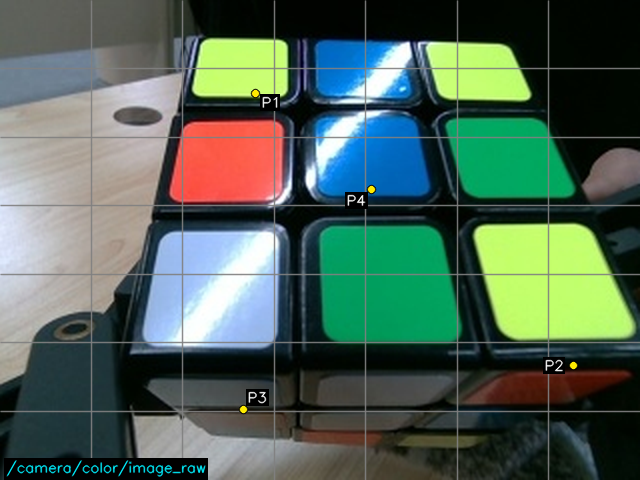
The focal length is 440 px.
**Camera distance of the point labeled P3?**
Depth: 7.5 cm.

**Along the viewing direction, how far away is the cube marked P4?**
7.3 cm, roughly.

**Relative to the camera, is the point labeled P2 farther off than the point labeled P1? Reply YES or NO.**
NO

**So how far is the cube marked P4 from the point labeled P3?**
It's about 4.4 cm.

